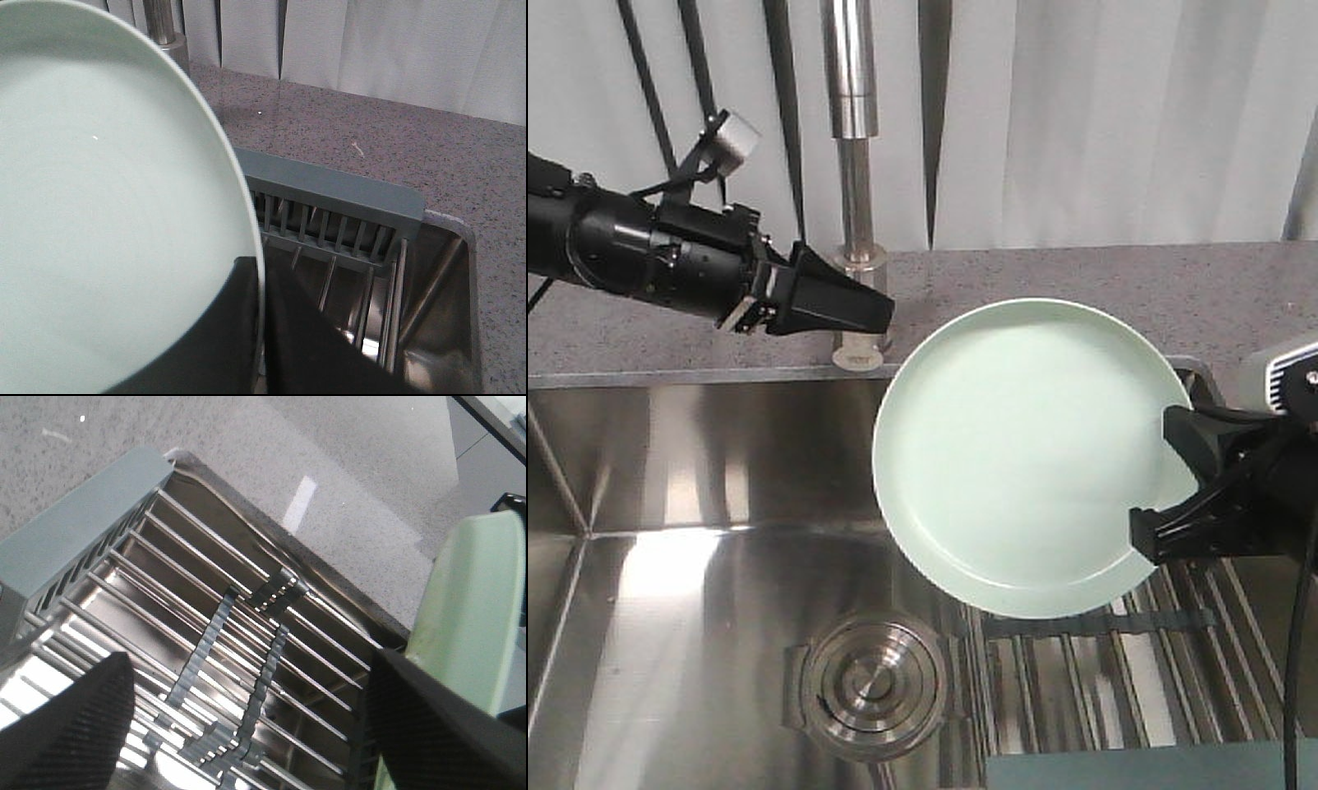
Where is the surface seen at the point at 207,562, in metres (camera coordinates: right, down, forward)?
(-0.049, -0.016, 0.424)

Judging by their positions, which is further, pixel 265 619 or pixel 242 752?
pixel 265 619

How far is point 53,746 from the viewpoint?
70mm

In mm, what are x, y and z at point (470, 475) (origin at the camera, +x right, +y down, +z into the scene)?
(1122, -537, 2132)

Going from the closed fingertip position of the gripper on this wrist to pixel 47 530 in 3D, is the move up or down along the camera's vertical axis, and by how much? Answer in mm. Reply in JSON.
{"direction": "up", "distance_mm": 62}

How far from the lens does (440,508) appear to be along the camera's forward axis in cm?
75.6

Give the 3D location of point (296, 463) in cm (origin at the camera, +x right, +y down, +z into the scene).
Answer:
(5.6, -15.2, 54.0)

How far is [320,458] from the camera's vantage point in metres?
0.590

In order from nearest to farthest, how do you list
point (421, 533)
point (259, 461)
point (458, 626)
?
point (458, 626) → point (259, 461) → point (421, 533)

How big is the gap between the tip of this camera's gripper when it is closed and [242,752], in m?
0.185

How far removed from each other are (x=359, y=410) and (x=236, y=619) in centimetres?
58.0

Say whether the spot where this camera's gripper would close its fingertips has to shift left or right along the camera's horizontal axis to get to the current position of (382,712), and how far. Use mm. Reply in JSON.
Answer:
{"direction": "right", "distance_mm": 34}

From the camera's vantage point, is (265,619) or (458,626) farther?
(265,619)

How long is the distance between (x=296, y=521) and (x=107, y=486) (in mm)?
215

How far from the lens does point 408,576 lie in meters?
0.538

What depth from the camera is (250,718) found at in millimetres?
370

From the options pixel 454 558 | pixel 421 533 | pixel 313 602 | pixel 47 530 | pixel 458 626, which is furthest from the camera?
pixel 421 533

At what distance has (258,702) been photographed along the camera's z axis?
38.7 cm

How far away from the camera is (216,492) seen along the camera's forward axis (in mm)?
435

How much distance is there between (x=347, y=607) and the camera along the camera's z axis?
1.534 ft

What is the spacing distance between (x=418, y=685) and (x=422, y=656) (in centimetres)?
7.8

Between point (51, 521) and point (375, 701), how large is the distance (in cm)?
25.1

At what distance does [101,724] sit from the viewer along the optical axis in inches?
3.62

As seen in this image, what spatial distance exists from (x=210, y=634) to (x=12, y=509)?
195 millimetres

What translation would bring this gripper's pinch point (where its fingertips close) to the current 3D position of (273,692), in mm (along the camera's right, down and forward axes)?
(19, 86, 293)

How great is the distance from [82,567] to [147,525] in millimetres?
105

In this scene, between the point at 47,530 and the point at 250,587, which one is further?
the point at 250,587
